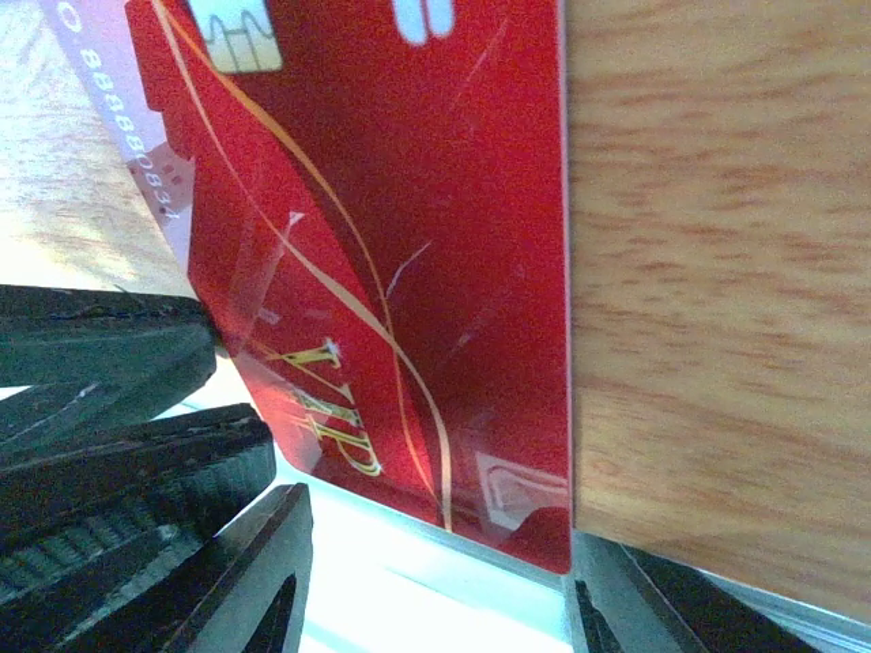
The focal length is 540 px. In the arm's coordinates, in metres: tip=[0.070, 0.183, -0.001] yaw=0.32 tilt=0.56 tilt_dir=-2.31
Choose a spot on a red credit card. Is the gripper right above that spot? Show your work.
Red credit card: pixel (346, 163)
Spot straight below the gripper: (435, 512)
Error right in the picture ~ -0.005 m
Error up in the picture ~ 0.068 m
Picture right, in the arm's axes = (cos(yaw), sin(yaw)) = (cos(0.32), sin(0.32)) = (0.949, 0.315)
Picture up, in the arm's axes = (-sin(yaw), cos(yaw)) = (-0.315, 0.949)
Move = error right * picture right + error up * picture up = -0.005 * (0.949, 0.315) + 0.068 * (-0.315, 0.949) = (-0.026, 0.063) m
New position = tip + move = (0.070, 0.183) + (-0.026, 0.063) = (0.044, 0.246) m
Length of the move = sqrt((-0.026)**2 + 0.063**2) = 0.068 m
Lined up (within 0.02 m)? 0.068 >= 0.02, so no
